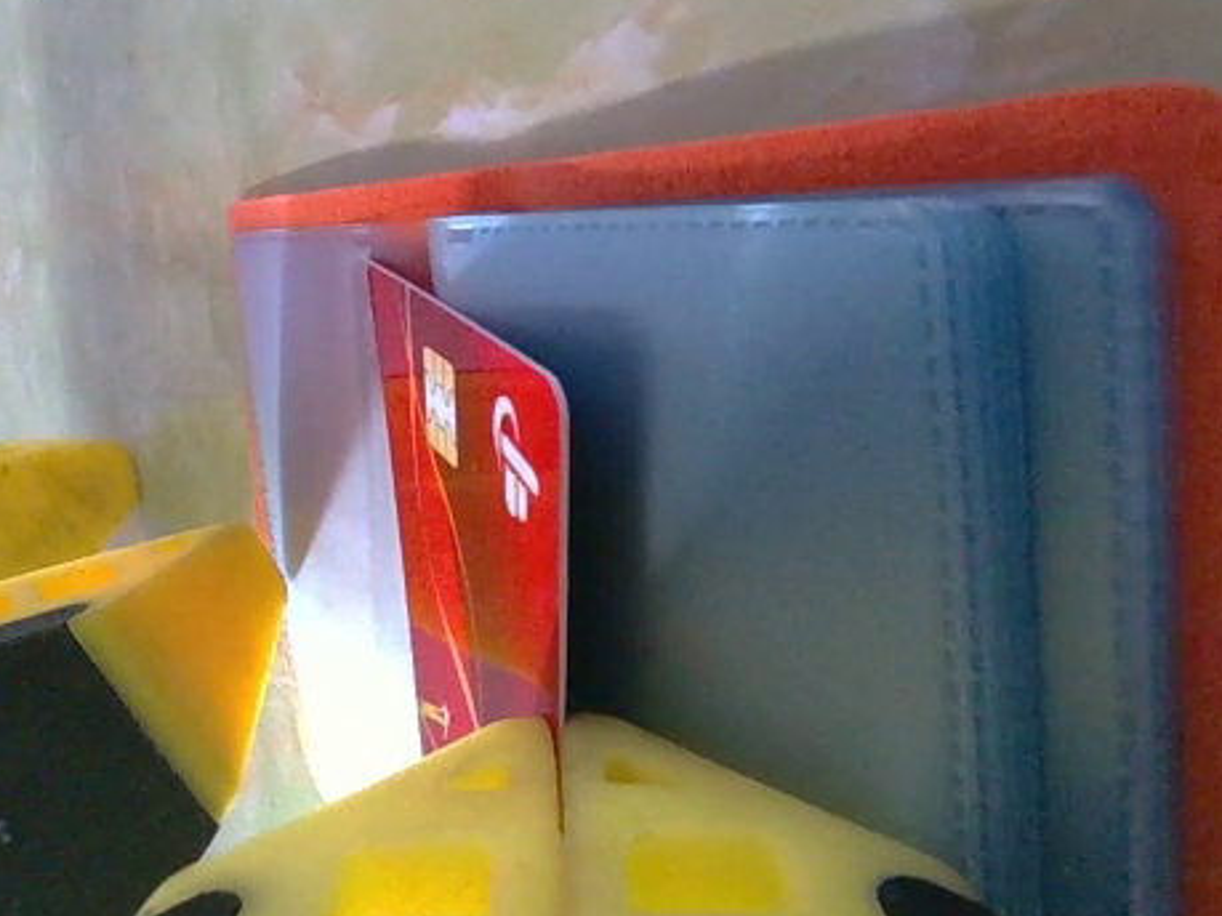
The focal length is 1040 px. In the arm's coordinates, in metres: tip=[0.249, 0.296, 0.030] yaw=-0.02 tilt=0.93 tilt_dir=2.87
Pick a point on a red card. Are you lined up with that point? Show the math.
Red card: pixel (480, 525)
Spot straight below the gripper: (641, 732)
Gap right in the image ≈ -0.022 m
Gap up in the image ≈ 0.016 m
Image right, in the arm's axes = (cos(yaw), sin(yaw)) = (cos(-0.02), sin(-0.02)) = (1.000, -0.020)
Image up, in the arm's axes = (-sin(yaw), cos(yaw)) = (0.020, 1.000)
Move = gap right × image right + gap up × image up = -0.022 × (1.000, -0.020) + 0.016 × (0.020, 1.000) = (-0.022, 0.016) m
Target = tip + move = (0.249, 0.296) + (-0.022, 0.016) = (0.227, 0.312) m
Distance to move = √((-0.022)² + 0.016²) = 0.027 m
Lined up (within 0.02 m)? 0.027 ≥ 0.02, so no
